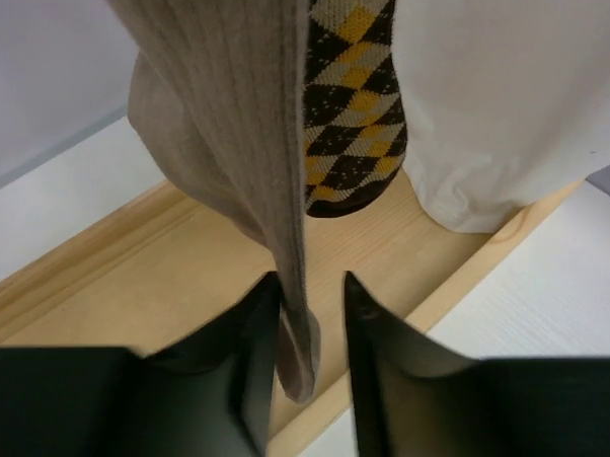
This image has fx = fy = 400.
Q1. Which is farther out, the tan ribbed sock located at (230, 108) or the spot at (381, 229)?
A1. the spot at (381, 229)

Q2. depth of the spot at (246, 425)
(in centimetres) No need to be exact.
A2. 8 cm

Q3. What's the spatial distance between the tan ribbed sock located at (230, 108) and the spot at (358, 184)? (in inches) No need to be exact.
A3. 6 in

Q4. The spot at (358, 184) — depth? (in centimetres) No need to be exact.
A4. 23 cm

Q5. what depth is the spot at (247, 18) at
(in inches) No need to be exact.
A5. 3 in

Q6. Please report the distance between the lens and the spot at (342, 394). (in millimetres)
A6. 256 mm

